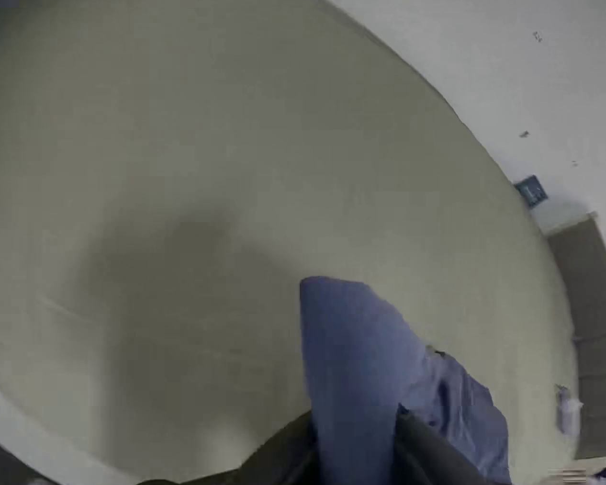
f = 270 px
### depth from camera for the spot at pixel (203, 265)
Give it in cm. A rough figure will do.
It's 20 cm away.

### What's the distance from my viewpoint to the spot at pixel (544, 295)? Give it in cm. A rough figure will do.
About 65 cm from the camera.

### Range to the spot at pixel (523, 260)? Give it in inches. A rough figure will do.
Roughly 25 in.

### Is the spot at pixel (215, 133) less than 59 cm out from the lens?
Yes

